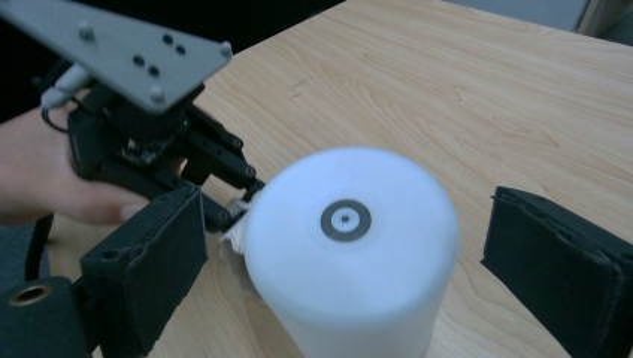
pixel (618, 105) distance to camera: 29.6 centimetres
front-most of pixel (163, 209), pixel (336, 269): pixel (163, 209)
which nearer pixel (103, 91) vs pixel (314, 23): pixel (103, 91)
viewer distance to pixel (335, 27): 49.8 centimetres
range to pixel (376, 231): 12.2 centimetres
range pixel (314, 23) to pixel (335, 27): 4.3 centimetres
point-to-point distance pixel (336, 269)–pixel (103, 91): 13.7 centimetres
